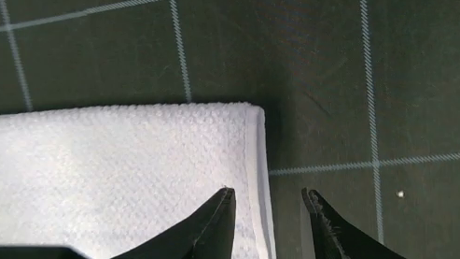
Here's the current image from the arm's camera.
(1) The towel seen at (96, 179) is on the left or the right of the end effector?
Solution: Left, that's it.
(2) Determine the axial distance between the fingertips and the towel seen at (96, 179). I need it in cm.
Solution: 5.7 centimetres along the approach axis.
